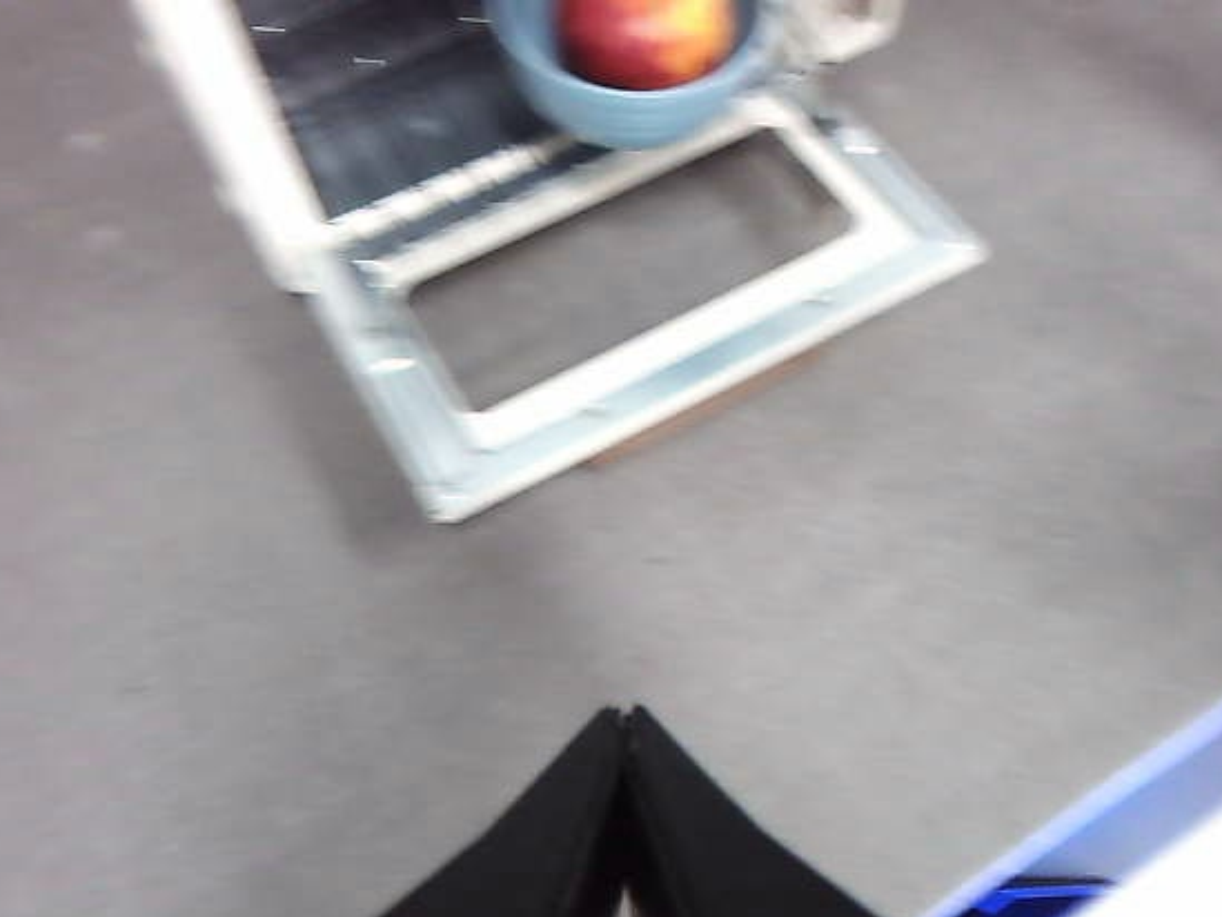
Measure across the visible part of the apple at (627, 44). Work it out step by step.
Physical span ≈ 8.3 cm
Edges: (562, 44), (731, 44)
Apparent span = 731 − 562 = 169 px
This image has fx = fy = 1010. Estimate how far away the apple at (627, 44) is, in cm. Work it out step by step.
Depth = focal length × physical span / apparent span = 1010 × 8.3 / 169 = 49.6 cm
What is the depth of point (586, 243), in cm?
55.2
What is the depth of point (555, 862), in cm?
8.9
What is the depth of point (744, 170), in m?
0.569
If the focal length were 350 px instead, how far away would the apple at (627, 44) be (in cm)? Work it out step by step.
Depth = focal length × physical span / apparent span = 350 × 8.3 / 169 = 17.2 cm
